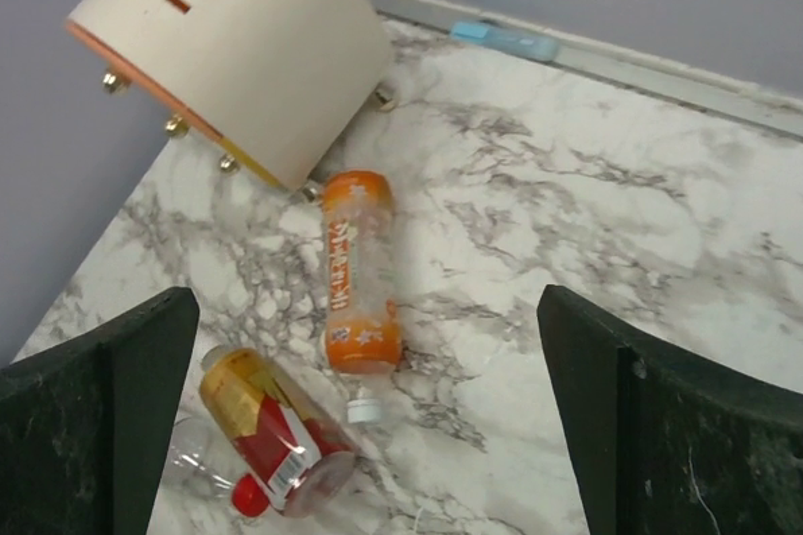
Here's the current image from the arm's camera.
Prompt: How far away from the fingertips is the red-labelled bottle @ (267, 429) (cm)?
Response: 35.5 cm in a straight line.

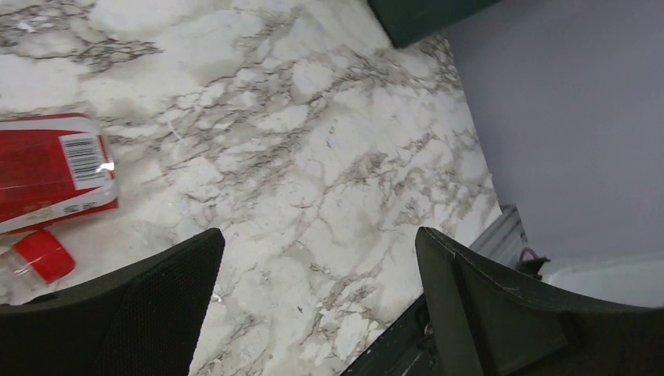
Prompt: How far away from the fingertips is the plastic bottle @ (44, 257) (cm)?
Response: 17.3 cm in a straight line.

